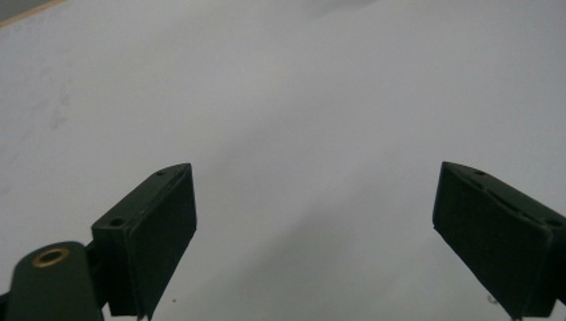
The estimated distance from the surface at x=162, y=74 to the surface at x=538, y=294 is 0.240 m.
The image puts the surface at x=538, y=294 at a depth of 0.064 m.
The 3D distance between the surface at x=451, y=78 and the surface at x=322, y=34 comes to 0.097 m.
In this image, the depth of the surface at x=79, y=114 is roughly 0.214 m.
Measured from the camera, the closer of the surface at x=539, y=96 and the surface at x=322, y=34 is the surface at x=539, y=96.
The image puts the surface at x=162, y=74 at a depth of 0.224 m.
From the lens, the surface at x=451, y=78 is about 0.182 m away.
